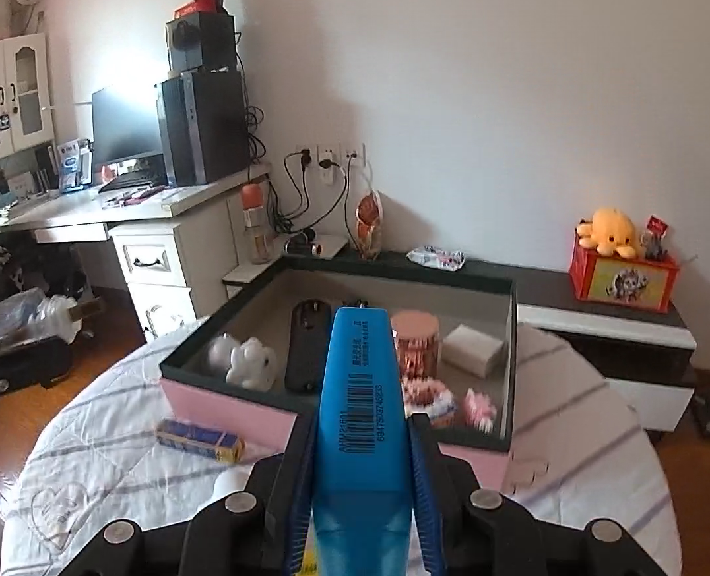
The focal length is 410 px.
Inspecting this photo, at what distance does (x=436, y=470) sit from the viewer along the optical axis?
0.281 feet

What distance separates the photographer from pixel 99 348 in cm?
167.9

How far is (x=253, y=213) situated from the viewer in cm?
124.1

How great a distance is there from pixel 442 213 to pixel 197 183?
0.814m

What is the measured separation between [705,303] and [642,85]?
825 millimetres

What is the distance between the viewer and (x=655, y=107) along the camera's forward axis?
94.1 cm

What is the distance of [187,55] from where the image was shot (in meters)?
1.068

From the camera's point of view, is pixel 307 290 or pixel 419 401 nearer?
pixel 419 401

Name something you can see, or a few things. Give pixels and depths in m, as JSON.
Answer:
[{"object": "pink box", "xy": [235, 401], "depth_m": 0.286}, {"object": "blue highlighter", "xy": [361, 440], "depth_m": 0.102}, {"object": "bed", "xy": [585, 506], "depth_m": 0.221}]

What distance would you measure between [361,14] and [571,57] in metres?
0.684

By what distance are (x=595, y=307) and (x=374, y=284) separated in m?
0.900

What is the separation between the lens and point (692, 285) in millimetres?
1107

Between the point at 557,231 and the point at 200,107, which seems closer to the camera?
the point at 200,107

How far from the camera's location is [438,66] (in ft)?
3.747

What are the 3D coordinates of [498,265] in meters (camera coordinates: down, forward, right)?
(-0.083, 1.321, 0.485)

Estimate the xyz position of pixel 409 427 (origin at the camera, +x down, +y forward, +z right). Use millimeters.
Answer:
(39, 109, 15)

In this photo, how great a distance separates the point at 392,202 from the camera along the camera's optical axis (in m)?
1.394

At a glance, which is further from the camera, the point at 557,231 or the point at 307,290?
the point at 557,231
